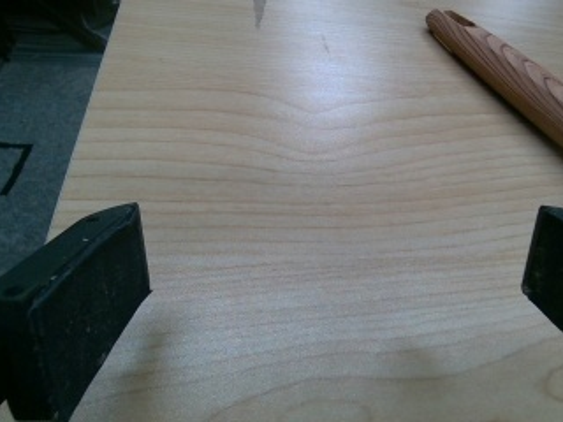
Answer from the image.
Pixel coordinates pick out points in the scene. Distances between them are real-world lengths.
Determine the distance from the spot at pixel column 423, row 310 to the spot at pixel column 560, row 218. Use a full sentence.
As the crow flies, the spot at pixel column 423, row 310 to the spot at pixel column 560, row 218 is 5.1 cm.
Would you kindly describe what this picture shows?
A pale wood-grain tabletop is seen between two dark gripper fingers, with part of a long brown wooden object at the upper right and a dark grey floor at the left.
how far the spot at pixel column 57, row 34 from the point at column 528, row 90
Use a full sentence.
The spot at pixel column 57, row 34 and the point at column 528, row 90 sit about 163.1 cm from each other.
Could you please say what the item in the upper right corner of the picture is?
A long, brown, handle-like wooden piece
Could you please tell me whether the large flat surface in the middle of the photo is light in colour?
Yes, it is light-coloured.
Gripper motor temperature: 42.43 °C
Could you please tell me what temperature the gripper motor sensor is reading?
The gripper motor temperature reads 42.43 °C.
Which is nearer to the camera, would you say: the spot at pixel column 252, row 275 or the point at column 528, row 90? Use a full sentence.
Of the spot at pixel column 252, row 275 and the point at column 528, row 90, the camera is closer to the spot at pixel column 252, row 275.
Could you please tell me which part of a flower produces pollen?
Pollen is produced in the anther, which is part of the stamen.
